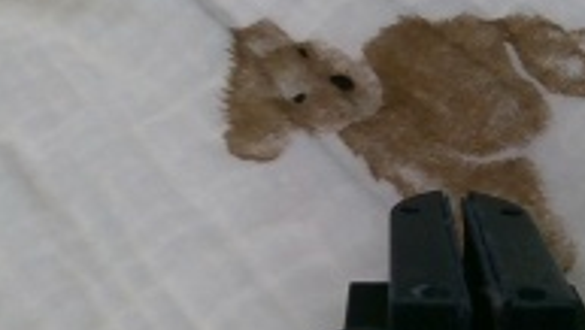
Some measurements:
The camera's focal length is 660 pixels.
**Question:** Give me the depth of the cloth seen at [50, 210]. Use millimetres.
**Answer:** 134 mm

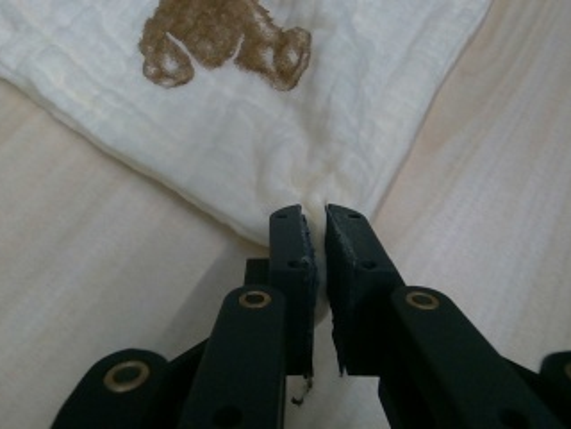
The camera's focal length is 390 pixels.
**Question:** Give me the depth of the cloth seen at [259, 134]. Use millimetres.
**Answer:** 113 mm

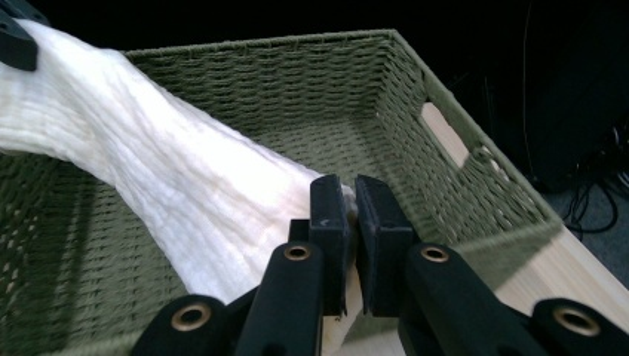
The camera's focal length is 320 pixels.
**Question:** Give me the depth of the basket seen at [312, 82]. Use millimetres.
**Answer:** 371 mm

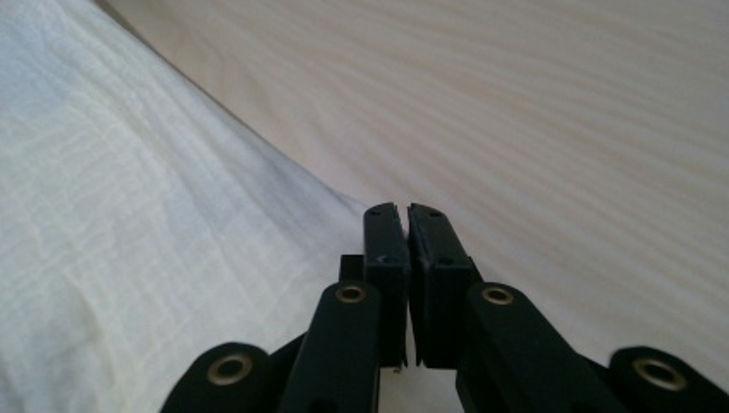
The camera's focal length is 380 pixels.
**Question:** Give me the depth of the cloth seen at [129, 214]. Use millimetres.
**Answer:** 153 mm

